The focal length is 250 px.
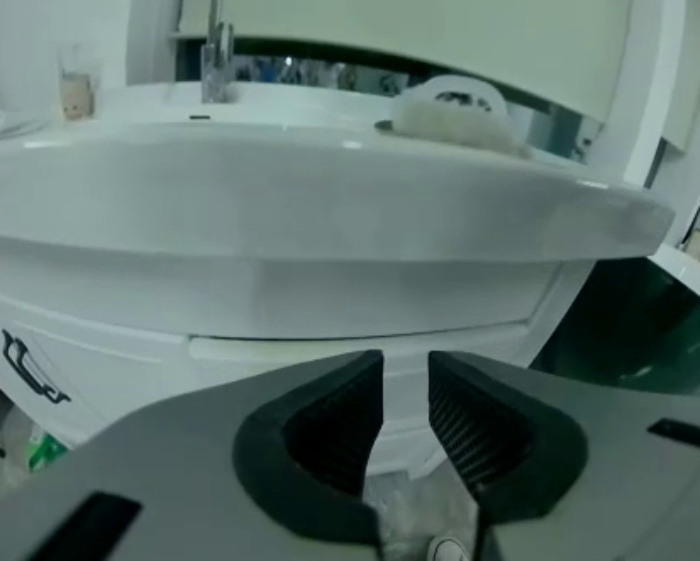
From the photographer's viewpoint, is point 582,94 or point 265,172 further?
point 582,94

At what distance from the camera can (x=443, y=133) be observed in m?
0.24

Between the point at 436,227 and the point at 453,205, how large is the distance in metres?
0.01

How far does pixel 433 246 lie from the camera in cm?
10.8

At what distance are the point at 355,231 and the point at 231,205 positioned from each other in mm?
52

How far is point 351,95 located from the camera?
44.7 cm

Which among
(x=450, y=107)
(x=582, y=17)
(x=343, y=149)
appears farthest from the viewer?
(x=582, y=17)

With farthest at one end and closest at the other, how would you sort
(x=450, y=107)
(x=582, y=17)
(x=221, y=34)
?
1. (x=582, y=17)
2. (x=221, y=34)
3. (x=450, y=107)

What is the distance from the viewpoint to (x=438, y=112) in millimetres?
241

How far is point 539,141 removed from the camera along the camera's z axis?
3.168 ft

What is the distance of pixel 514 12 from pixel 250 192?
94.2 cm

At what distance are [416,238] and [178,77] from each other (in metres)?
0.90

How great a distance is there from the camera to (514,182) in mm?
92

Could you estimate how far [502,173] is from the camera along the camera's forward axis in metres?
0.09

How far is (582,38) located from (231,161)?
3.820 feet

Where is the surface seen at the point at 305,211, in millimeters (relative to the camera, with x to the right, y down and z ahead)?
(-18, -27, 101)

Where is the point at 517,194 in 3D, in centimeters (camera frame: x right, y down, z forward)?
(7.5, -3.7, 9.5)

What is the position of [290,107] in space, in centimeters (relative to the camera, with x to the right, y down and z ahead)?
(-12.4, -31.6, 41.4)

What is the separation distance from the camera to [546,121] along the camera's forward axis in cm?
88.0

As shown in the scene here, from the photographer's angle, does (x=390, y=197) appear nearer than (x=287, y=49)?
Yes

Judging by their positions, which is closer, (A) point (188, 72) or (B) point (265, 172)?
(B) point (265, 172)

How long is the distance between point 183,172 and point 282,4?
28.68 inches

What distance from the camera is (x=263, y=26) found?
0.46 m
